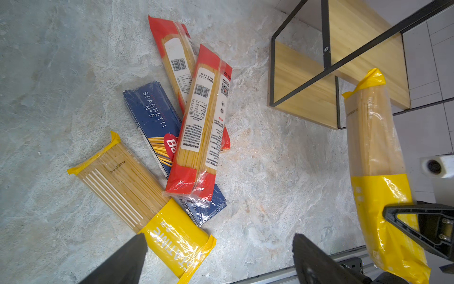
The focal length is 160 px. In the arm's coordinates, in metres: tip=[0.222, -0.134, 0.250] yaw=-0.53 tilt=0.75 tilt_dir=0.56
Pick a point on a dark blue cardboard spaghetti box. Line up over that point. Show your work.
Dark blue cardboard spaghetti box: at (153, 113)
Where the gripper would land: (175, 199)
Gap right in the image ≈ -0.044 m
Gap up in the image ≈ 0.143 m
Image right, in the arm's axes = (cos(yaw), sin(yaw)) = (cos(-0.53), sin(-0.53)) = (0.863, -0.506)
Image up, in the arm's axes = (-sin(yaw), cos(yaw)) = (0.506, 0.863)
Move = gap right · image right + gap up · image up = -0.044 · (0.863, -0.506) + 0.143 · (0.506, 0.863) = (0.034, 0.146) m
Target = tip + move = (0.222, -0.134) + (0.034, 0.146) = (0.256, 0.012) m
Length of the move = √(0.034² + 0.146²) = 0.150 m
Lined up to begin with (within 0.02 m)? 0.150 ≥ 0.02, so no
